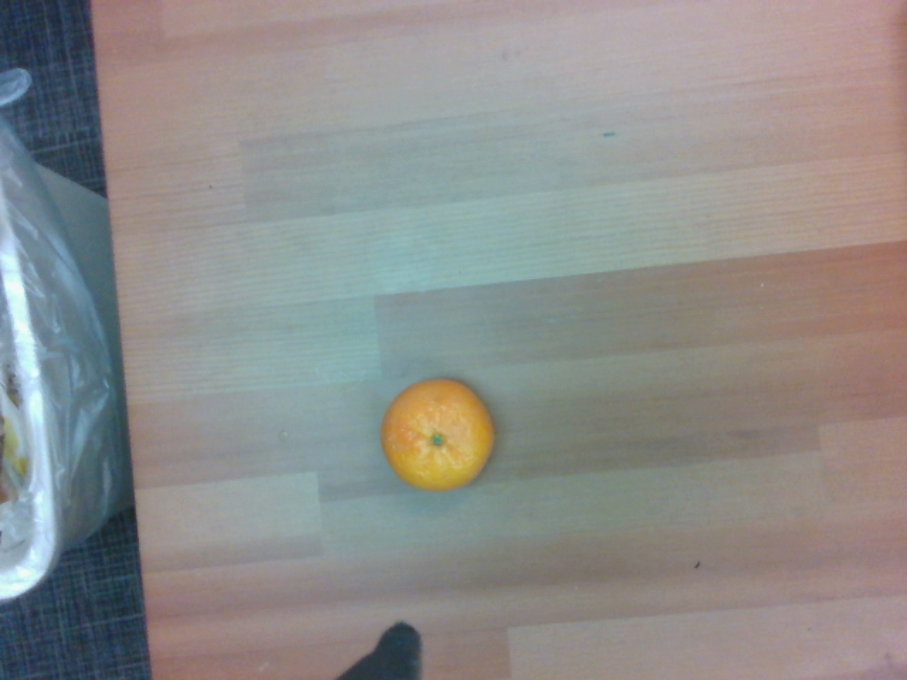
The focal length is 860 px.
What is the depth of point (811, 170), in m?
0.44
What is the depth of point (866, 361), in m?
0.44
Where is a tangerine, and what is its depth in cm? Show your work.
Position in the image: (440, 428)
Edges: (413, 385), (463, 485)
Size in the image = sqrt((463 - 413)^2 + (485 - 385)^2) = 112 px
Real size ≈ 5.4 cm
Depth = focal length * real size / size in the image = 860 * 5.4 / 112 = 41.5 cm
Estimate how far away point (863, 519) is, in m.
0.43
